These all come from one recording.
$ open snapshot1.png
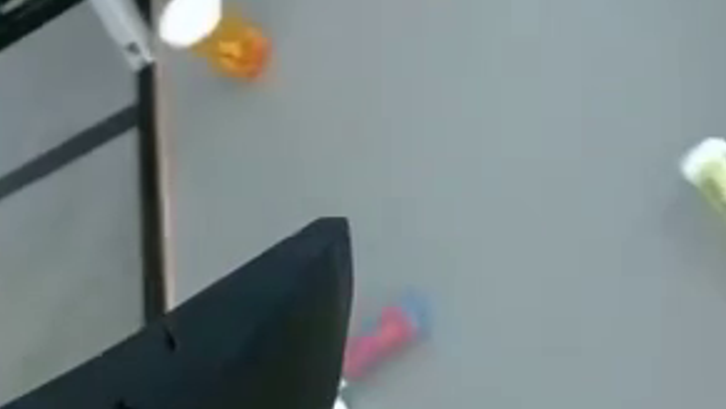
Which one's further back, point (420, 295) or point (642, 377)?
point (420, 295)

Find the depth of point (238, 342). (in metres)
approx. 0.076 m

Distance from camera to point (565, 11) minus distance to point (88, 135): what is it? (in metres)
approx. -0.226 m

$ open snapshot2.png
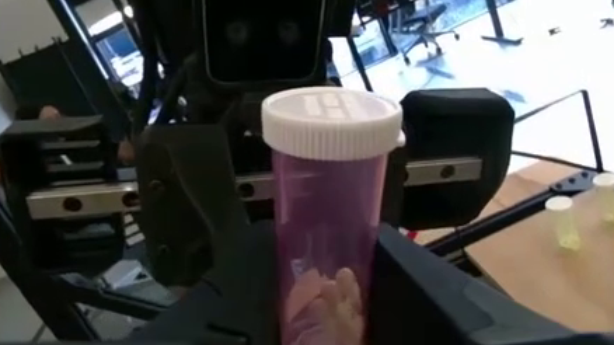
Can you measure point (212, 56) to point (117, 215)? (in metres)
approx. 0.069 m

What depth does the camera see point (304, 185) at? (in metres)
approx. 0.083 m

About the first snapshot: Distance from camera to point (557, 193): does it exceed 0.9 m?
no

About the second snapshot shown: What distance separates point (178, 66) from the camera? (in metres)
approx. 0.211 m

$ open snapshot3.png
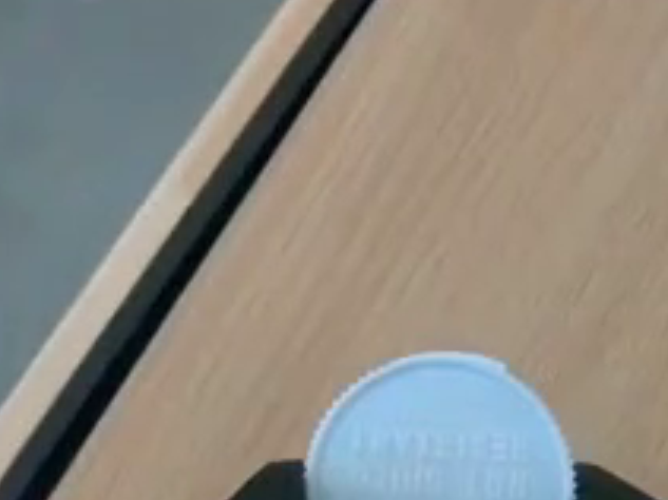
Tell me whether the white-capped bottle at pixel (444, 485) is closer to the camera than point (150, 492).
yes

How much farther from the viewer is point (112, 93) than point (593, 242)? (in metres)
approx. 1.147 m

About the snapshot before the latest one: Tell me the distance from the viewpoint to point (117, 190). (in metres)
approx. 0.158 m

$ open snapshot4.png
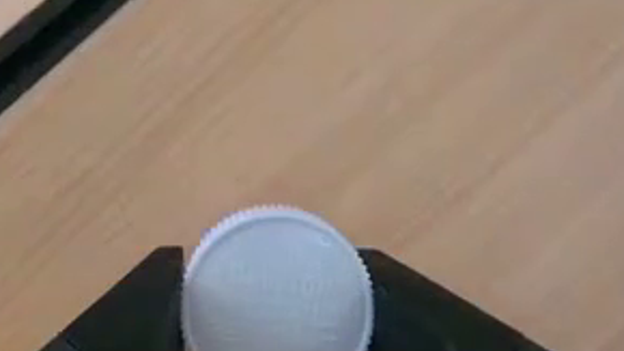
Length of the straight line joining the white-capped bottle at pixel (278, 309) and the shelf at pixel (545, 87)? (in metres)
approx. 0.105 m

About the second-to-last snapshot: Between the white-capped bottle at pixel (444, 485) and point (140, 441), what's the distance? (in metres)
approx. 0.093 m

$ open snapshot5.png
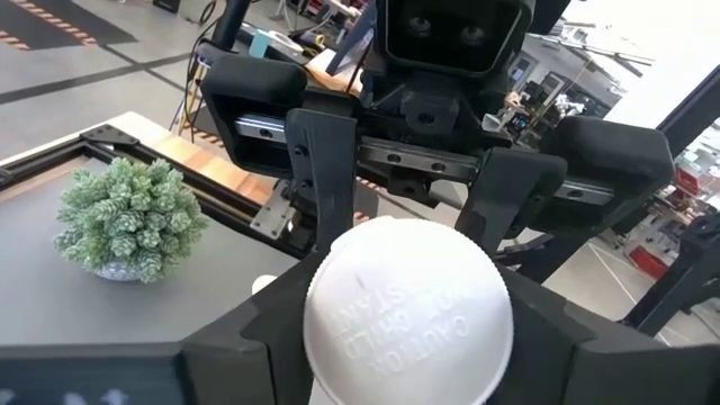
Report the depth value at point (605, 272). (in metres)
approx. 4.051 m

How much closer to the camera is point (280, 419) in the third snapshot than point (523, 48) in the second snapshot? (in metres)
3.861 m

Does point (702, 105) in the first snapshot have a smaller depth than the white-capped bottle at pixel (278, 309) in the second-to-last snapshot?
no

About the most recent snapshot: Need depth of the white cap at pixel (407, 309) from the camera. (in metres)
approx. 0.072 m

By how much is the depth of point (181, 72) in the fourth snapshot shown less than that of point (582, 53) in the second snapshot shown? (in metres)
3.239 m

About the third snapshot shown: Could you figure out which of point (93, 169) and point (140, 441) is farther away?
point (93, 169)

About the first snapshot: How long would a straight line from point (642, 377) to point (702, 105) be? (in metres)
approx. 0.145 m

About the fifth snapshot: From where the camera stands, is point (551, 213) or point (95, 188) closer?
point (551, 213)

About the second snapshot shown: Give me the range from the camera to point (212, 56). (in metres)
approx. 0.168 m

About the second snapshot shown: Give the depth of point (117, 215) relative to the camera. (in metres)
approx. 0.170 m

